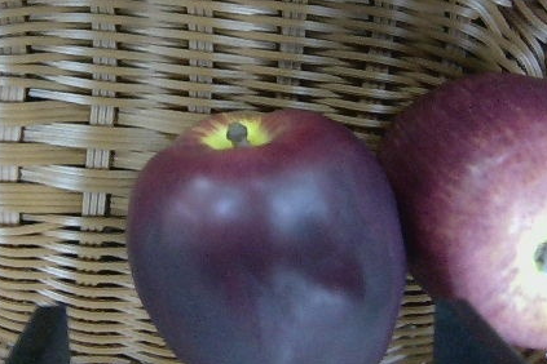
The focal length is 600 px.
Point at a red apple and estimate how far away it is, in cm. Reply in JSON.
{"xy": [268, 251], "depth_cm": 15.3}
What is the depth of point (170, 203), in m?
0.163
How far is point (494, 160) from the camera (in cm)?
16.4
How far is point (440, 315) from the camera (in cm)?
14.0
